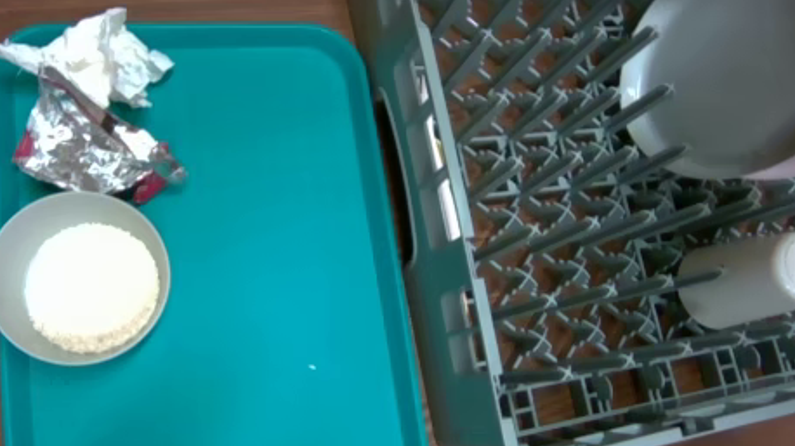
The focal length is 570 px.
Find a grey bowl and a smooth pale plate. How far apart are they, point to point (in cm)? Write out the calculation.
Grey bowl: at (68, 209), depth ≈ 39.9 cm
Smooth pale plate: at (762, 54), depth ≈ 43.9 cm
Gap in the image plane ≈ 54.2 cm
Depth gap = 43.9 − 39.9 = 4.0 cm
Total distance = √(gap in the image plane² + depth gap²) = √(54.2² + 4.0²) = 54.3 cm
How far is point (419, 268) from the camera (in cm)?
45.5
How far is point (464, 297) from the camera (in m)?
0.399
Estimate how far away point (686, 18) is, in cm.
47.9
